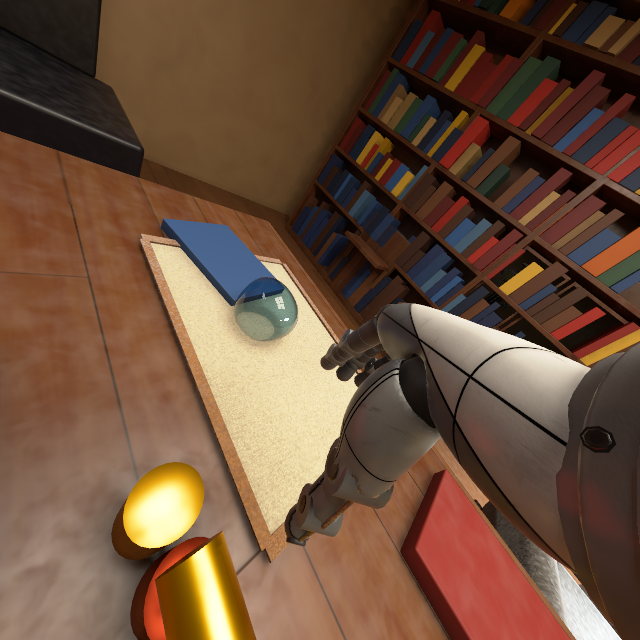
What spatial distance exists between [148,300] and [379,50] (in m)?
3.861

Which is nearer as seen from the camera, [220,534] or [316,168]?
[220,534]

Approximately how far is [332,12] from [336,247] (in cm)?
208.9

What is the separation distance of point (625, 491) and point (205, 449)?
0.367 meters

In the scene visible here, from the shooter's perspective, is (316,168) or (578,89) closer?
(578,89)

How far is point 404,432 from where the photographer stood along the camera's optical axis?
78mm

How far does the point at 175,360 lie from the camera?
14.33 inches

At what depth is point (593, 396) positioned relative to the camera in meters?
0.043

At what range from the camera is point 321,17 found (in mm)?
2190

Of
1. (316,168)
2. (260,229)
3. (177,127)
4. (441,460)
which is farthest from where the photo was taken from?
(316,168)

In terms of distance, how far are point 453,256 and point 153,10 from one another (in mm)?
2964

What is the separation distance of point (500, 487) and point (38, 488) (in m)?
0.354

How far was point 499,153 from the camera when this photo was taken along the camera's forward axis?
1.795m

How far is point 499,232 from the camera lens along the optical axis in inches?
74.02

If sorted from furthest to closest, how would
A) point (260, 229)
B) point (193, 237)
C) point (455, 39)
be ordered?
point (455, 39)
point (260, 229)
point (193, 237)

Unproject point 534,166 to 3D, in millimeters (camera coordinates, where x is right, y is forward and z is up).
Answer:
(1662, 1838, 1190)

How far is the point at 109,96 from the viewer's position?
1.414 metres

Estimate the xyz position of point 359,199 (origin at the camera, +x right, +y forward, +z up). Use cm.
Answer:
(42.5, 255.2, 129.6)

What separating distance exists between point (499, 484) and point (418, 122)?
113.37 inches

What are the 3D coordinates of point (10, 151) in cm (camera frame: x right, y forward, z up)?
(-57.4, 44.0, 31.2)

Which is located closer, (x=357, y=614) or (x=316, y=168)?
(x=357, y=614)

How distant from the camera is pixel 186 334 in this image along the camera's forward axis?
0.390m

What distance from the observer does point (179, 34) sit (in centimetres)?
183.2
